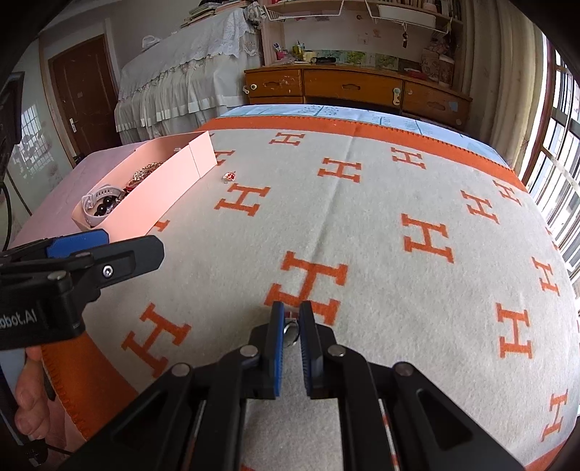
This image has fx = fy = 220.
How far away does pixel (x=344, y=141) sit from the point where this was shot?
28 cm
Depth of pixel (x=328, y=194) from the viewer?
20 cm
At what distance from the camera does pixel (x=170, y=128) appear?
123 cm
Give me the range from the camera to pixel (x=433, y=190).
20 cm
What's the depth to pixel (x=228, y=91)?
102 cm
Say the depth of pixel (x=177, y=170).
21 cm
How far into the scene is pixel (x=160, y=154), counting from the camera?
27 cm
